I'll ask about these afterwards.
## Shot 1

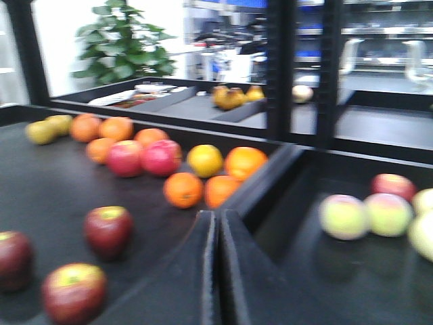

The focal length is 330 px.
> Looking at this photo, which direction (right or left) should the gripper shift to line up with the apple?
Left
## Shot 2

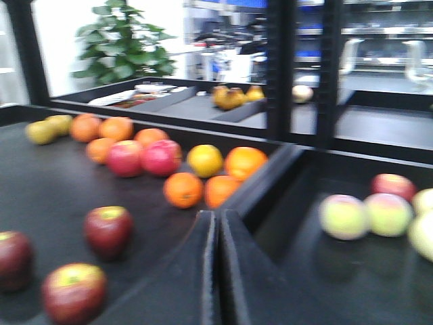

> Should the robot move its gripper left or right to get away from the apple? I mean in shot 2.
Right
